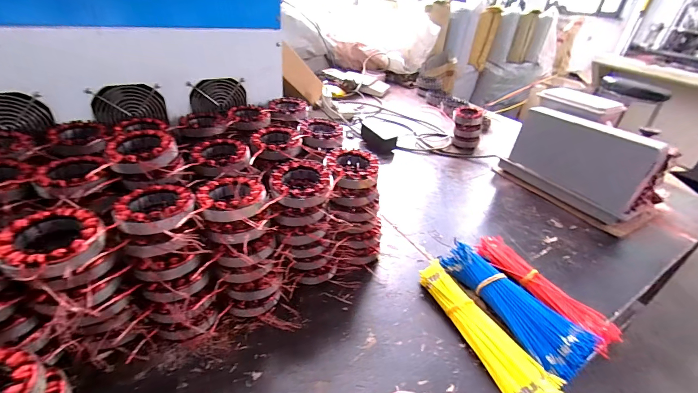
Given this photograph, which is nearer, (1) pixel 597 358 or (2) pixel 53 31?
(2) pixel 53 31

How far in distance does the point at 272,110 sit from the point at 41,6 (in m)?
0.621

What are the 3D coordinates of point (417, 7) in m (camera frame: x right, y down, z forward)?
(0.378, -1.045, 1.824)

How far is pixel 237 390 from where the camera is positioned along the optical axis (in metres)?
0.401

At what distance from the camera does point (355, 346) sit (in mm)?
466

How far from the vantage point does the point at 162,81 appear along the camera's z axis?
614 mm

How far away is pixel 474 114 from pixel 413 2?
122.2 cm

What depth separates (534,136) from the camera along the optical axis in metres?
0.870

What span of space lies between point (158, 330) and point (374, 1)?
218.0 centimetres

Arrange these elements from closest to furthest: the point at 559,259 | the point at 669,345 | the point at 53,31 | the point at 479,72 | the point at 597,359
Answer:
the point at 53,31, the point at 559,259, the point at 597,359, the point at 669,345, the point at 479,72

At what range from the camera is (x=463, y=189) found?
874 millimetres

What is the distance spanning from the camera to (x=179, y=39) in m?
0.599

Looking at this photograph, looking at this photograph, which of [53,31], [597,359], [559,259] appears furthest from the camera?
[597,359]

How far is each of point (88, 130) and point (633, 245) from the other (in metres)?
1.107

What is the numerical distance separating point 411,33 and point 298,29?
603mm

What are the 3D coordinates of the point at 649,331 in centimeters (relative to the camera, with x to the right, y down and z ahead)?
(110.3, 49.5, 121.3)

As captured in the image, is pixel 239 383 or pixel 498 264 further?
pixel 498 264

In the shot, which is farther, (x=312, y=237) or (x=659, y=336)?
(x=659, y=336)

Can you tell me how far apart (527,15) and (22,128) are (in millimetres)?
2535

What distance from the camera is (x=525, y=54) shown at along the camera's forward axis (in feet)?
7.731

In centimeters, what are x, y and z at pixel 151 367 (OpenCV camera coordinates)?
(-24.9, 21.5, 41.7)

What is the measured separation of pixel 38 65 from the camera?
0.505m

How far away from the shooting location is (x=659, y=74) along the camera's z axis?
2.012 metres
